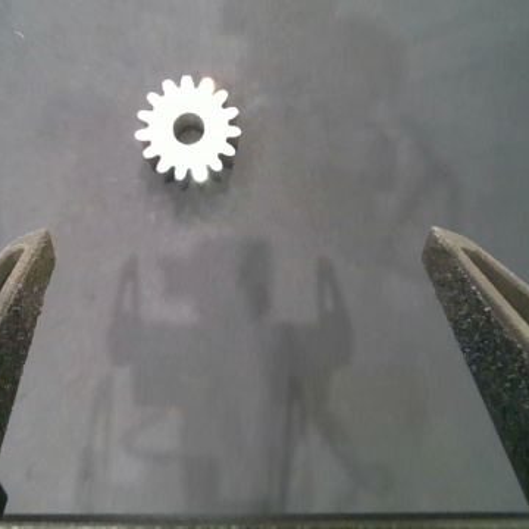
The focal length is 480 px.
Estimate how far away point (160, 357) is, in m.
0.266
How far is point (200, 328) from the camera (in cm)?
26.4
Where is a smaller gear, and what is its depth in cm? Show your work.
Location: (190, 132)
Edge pixels: (158, 94), (223, 166)
Apparent size = √((223 - 158)² + (166 - 94)²) = 97 px
Physical size ≈ 4.6 cm
Distance = focal length × physical size / apparent size = 480 × 4.6 / 97 = 22.8 cm
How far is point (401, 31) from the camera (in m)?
0.252
